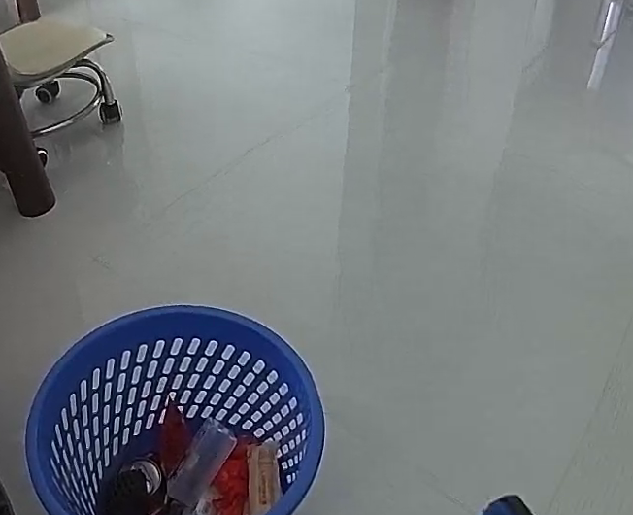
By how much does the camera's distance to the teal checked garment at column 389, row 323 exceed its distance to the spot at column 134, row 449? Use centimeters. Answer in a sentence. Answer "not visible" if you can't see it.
not visible
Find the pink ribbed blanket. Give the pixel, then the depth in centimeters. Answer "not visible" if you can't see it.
not visible
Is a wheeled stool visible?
yes
